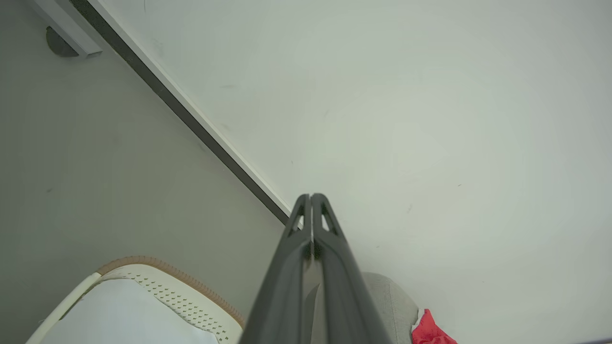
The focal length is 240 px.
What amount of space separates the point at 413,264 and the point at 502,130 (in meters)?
0.589

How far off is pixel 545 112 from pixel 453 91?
0.216 meters

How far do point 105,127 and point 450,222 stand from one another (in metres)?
0.948

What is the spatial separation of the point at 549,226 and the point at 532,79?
51.6 centimetres

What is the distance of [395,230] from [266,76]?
0.633 m

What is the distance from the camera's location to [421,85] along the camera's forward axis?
0.507 metres

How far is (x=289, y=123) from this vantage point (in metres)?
0.604

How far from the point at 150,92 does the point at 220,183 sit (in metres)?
0.289

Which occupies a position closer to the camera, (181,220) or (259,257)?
(181,220)

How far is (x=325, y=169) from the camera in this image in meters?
0.677

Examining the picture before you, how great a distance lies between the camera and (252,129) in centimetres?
62.8

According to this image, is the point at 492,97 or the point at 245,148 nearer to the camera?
the point at 492,97

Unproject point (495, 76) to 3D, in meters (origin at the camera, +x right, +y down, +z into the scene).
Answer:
(0.400, -0.187, 0.472)

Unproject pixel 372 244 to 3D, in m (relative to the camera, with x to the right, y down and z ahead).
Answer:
(0.248, 0.289, 0.850)

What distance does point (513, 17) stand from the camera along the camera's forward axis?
40.7 cm

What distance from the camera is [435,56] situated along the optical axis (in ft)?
1.537

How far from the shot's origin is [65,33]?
1.277ft

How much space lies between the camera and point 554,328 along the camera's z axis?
99.2 cm

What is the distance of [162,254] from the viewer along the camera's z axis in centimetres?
45.3

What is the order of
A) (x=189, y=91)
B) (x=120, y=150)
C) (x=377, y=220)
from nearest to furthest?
(x=120, y=150), (x=189, y=91), (x=377, y=220)

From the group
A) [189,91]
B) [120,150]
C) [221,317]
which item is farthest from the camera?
[189,91]

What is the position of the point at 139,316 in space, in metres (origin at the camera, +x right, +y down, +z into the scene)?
(-0.234, 0.213, 0.319)
